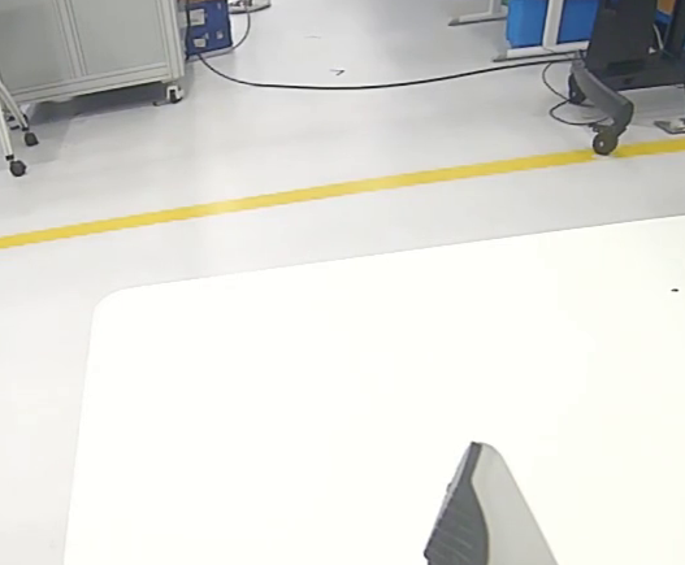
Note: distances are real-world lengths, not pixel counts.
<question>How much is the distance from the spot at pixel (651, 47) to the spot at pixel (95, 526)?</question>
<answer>Somewhere around 2.57 meters.</answer>
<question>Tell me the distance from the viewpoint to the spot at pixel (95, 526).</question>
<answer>Around 0.31 meters.</answer>
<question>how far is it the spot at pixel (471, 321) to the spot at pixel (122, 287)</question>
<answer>Around 1.48 meters, point to point.</answer>
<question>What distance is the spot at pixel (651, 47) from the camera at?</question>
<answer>Depth: 2.46 meters.</answer>
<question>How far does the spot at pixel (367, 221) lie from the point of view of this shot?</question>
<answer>That's 2.06 meters.</answer>
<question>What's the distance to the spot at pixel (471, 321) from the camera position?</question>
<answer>It's 0.46 meters away.</answer>
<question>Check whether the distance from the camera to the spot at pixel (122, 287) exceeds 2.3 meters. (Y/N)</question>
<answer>N</answer>
